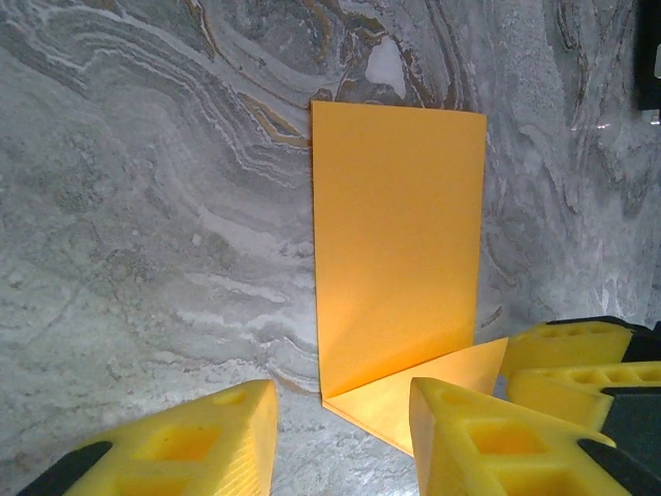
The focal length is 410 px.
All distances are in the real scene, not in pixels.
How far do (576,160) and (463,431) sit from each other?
0.913 feet

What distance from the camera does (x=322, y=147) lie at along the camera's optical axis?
4.98 inches

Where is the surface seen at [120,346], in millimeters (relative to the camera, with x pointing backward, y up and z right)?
(-94, -23, -50)

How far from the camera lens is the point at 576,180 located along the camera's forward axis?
287 mm

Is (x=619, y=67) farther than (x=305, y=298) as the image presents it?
Yes

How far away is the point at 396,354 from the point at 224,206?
0.098 m

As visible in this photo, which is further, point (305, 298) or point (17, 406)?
point (305, 298)

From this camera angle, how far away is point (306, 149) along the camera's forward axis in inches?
4.82

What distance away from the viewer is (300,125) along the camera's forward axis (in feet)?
0.393

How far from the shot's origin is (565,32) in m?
0.240

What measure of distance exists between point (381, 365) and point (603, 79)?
0.926 ft

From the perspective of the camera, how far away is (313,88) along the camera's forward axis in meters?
0.121

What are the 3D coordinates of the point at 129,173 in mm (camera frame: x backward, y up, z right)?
(-90, 17, -46)

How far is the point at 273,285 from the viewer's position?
0.398ft

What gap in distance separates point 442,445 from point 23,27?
106mm

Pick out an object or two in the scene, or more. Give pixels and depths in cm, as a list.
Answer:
- rectangle (398, 228): 15.7 cm

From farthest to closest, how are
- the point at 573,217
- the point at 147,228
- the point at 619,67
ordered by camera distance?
the point at 619,67, the point at 573,217, the point at 147,228

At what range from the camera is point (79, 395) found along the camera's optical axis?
9.0 cm
